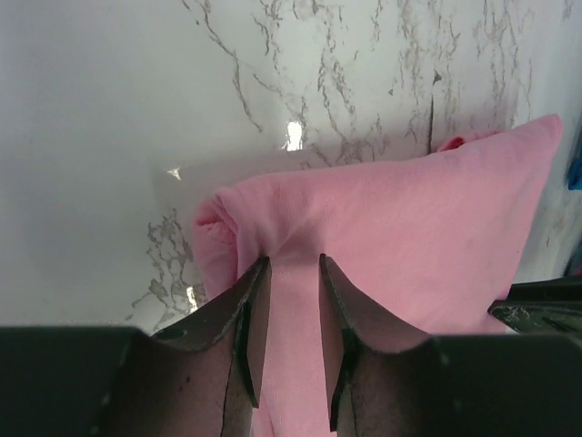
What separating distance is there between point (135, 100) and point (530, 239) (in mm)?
373

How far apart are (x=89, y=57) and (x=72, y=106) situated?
1.5cm

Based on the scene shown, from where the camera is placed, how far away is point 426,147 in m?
0.206

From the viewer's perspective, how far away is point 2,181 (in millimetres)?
98

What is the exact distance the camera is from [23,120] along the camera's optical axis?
3.81 inches

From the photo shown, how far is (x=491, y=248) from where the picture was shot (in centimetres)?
24.0

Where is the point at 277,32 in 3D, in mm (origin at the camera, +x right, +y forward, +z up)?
(-7, 132, 70)

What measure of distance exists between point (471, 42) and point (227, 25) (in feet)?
0.498

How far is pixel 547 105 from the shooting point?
0.932ft

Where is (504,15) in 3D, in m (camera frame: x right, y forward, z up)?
(0.126, 0.213, 0.123)

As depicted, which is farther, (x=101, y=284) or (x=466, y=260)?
(x=466, y=260)

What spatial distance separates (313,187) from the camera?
0.146 metres

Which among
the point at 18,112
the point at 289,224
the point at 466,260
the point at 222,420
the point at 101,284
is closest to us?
the point at 222,420

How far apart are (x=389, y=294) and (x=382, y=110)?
0.331ft

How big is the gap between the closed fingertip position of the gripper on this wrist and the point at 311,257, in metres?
0.016

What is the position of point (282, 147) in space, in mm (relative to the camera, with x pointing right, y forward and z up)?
(-6, 149, 30)

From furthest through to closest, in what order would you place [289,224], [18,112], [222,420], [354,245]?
[354,245]
[289,224]
[18,112]
[222,420]

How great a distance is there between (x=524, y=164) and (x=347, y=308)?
177 mm

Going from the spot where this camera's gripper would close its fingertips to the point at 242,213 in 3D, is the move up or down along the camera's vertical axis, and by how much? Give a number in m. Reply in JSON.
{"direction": "up", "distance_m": 0.021}

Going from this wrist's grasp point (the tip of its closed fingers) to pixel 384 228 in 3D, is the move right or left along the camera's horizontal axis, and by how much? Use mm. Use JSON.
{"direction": "right", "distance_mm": 45}

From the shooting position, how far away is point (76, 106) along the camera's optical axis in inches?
4.06

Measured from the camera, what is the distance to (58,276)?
0.113 meters

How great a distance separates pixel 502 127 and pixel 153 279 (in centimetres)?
24.9

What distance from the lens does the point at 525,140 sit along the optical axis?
0.210m

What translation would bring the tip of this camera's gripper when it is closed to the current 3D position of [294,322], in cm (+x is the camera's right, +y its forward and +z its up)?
(0.1, 2.1, -3.0)

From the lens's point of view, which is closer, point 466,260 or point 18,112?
point 18,112

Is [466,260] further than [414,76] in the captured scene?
Yes
